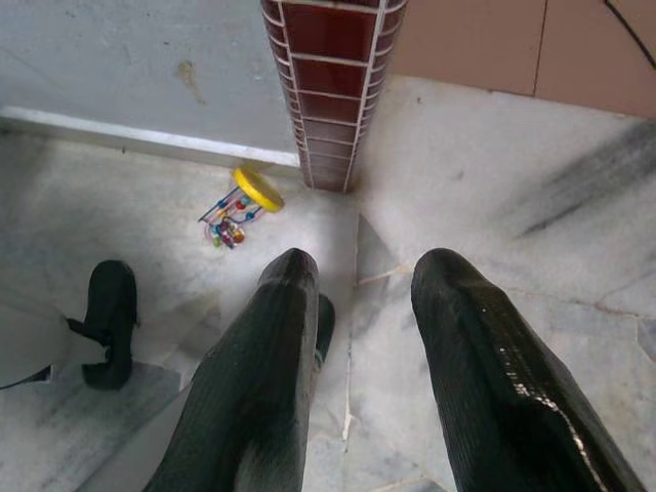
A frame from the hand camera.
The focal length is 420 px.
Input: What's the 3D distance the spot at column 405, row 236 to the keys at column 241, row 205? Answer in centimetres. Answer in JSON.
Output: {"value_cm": 26.5}
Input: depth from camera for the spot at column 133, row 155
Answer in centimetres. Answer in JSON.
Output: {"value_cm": 67.0}
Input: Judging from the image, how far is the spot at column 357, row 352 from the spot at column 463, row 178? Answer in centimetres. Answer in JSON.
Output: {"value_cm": 32.5}
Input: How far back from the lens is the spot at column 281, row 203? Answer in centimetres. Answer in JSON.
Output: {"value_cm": 62.4}
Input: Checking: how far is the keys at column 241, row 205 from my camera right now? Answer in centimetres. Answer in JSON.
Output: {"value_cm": 65.6}
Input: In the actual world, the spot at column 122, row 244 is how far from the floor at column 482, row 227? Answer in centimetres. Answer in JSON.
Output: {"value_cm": 57.9}
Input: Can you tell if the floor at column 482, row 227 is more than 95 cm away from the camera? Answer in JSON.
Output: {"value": false}
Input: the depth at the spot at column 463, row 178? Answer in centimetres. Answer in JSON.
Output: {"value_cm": 66.6}
